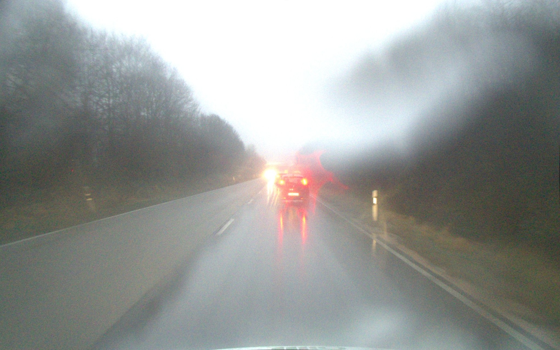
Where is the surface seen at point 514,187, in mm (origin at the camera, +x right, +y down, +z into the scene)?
(7412, 483, 15179)

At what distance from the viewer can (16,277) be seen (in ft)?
21.6

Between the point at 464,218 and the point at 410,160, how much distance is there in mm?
8288

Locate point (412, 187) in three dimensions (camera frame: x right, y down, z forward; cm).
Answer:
(696, 78, 2569)

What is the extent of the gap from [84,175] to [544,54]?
2163 cm

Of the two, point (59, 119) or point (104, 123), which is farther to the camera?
point (104, 123)

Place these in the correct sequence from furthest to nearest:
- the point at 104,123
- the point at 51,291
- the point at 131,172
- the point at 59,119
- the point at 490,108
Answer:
the point at 131,172 → the point at 104,123 → the point at 59,119 → the point at 490,108 → the point at 51,291

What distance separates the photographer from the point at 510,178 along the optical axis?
15339 millimetres

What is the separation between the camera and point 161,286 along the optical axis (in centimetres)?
654

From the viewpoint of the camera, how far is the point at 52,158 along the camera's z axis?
21163 millimetres

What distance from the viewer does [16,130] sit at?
18359mm

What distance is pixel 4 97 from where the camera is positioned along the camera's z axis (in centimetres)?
1758

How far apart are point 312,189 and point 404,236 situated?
11.5m

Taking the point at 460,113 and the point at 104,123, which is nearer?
the point at 460,113

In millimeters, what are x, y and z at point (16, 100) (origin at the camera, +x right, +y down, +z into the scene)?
(-10159, -2586, 17832)

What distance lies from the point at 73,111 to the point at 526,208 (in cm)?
1990

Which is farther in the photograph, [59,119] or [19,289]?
[59,119]

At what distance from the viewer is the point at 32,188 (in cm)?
1837

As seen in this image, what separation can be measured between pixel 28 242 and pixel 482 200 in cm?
1544

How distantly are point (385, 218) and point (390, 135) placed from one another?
24.7m

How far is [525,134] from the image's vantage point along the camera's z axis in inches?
653

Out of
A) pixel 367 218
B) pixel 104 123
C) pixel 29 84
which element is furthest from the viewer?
pixel 104 123

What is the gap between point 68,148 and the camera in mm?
22575
